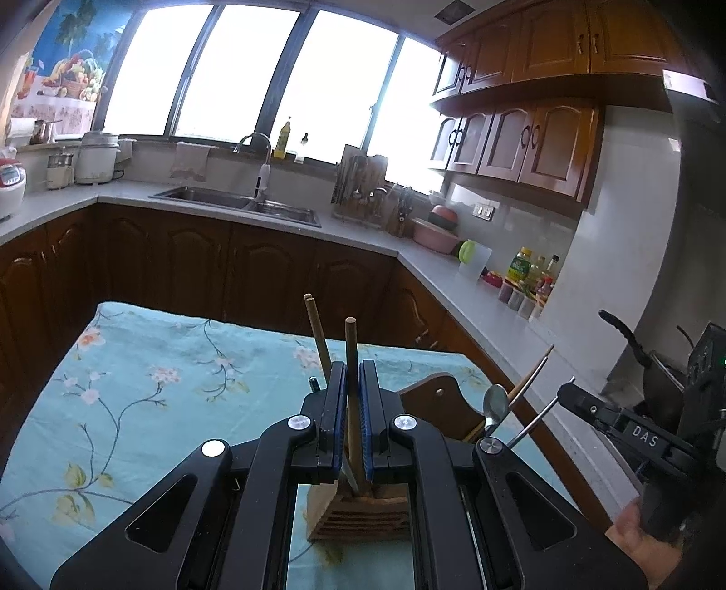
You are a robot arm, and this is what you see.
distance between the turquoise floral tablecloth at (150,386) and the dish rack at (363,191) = 54 in
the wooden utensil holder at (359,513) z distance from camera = 6 in
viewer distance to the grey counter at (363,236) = 51 in
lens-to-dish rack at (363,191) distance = 56 in
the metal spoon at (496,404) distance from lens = 8 in
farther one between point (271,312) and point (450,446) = point (271,312)
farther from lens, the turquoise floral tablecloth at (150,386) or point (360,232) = point (360,232)
